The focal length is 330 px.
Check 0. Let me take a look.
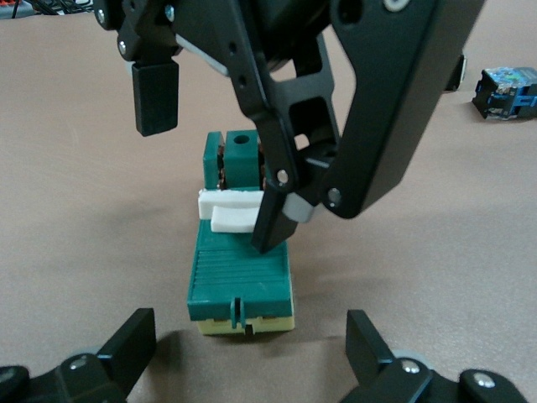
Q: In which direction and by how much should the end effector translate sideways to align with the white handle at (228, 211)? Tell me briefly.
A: Maybe 0.8 centimetres left.
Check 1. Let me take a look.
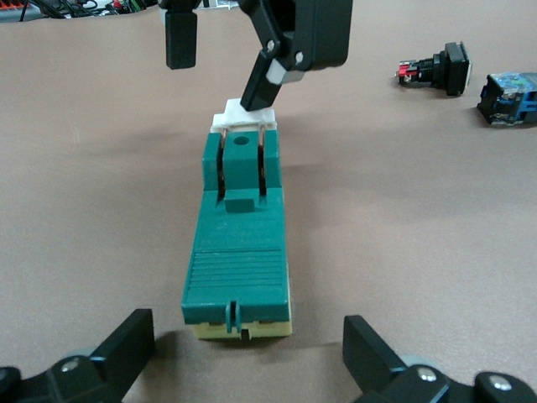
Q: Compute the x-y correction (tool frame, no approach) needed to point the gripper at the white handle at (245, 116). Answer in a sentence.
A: Go 0.5 centimetres left and 11.3 centimetres up.
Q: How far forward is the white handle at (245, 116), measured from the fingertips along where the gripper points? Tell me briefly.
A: Approximately 4.4 centimetres.
